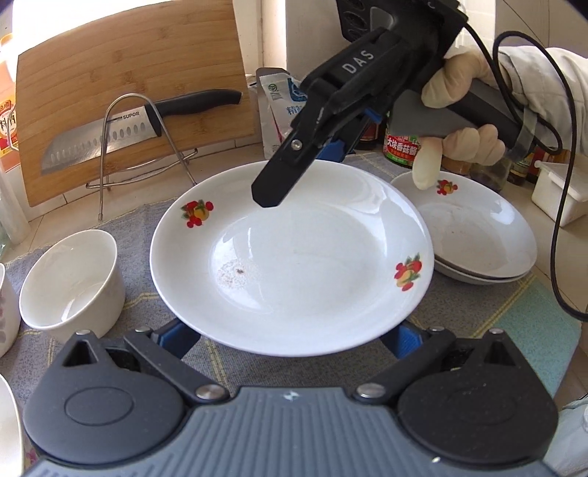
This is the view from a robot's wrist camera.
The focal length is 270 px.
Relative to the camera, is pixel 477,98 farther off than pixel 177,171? No.
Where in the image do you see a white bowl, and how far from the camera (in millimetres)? 70,279, 195mm
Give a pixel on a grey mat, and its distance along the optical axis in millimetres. 459,312, 198mm
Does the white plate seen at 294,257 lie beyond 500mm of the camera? No.
